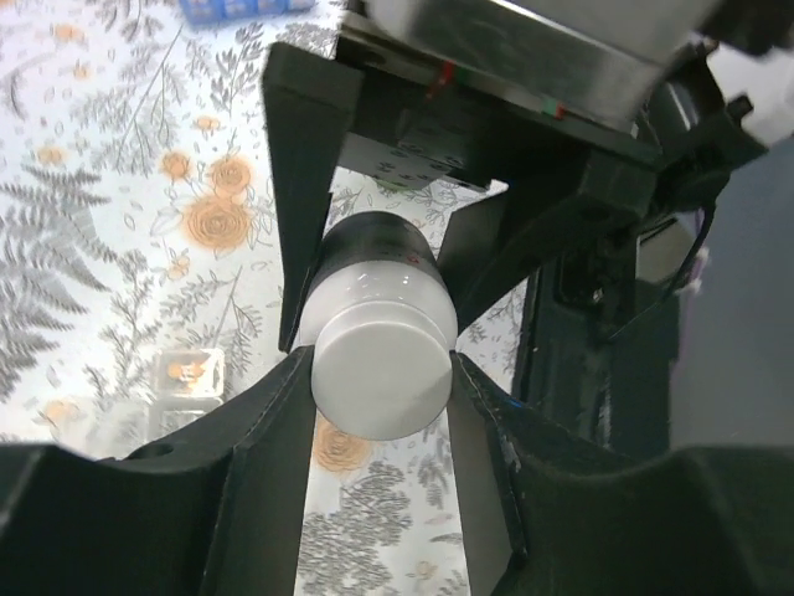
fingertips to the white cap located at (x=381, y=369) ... 2.0 centimeters
